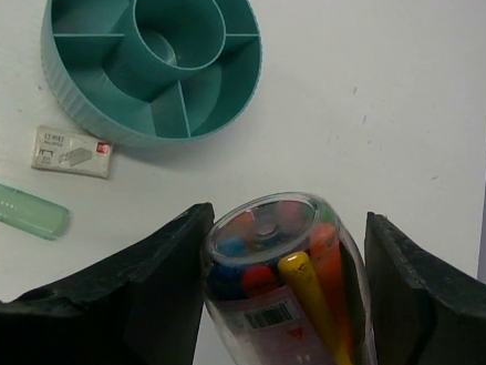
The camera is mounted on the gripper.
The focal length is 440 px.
Not the length, the width: how wide is the small white labelled eraser?
(1) 3.1 centimeters
(2) 4.5 centimeters
(1)
What's the camera's distance to the small white labelled eraser?
(1) 32.7 centimeters
(2) 13.2 centimeters
(3) 20.8 centimeters
(1)
